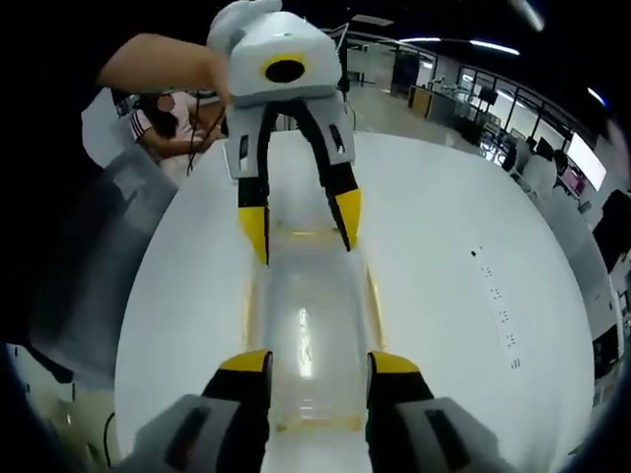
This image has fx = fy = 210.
What's the additional depth of the point at (179, 282) compared with the yellow latch at (315, 424) in inches? Answer in a sentence.
The point at (179, 282) is farther by 3.6 inches.

So how far is the yellow latch at (315, 424) from the point at (203, 382) in inches? Answer in a sentence.
It comes to 5.2 inches.

Would the point at (232, 118) be farther from the viewpoint than the point at (386, 180)? Reply YES or NO.
NO.

Range to the point at (415, 283) in inches? Answer in a sentence.
That's 10.3 inches.

